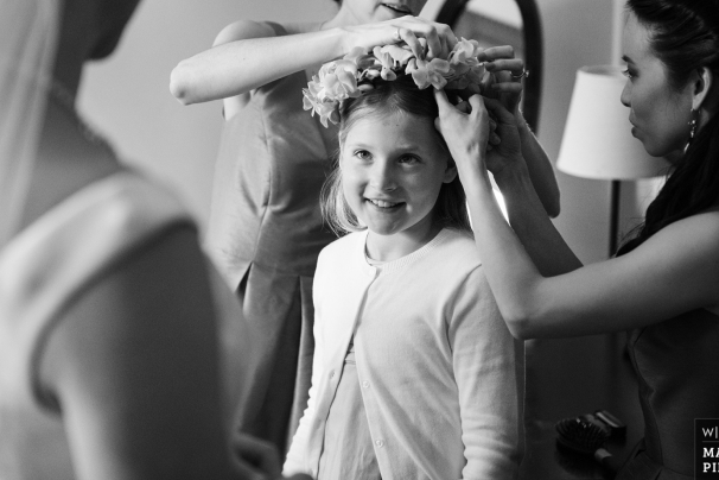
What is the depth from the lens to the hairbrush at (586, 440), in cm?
147.4
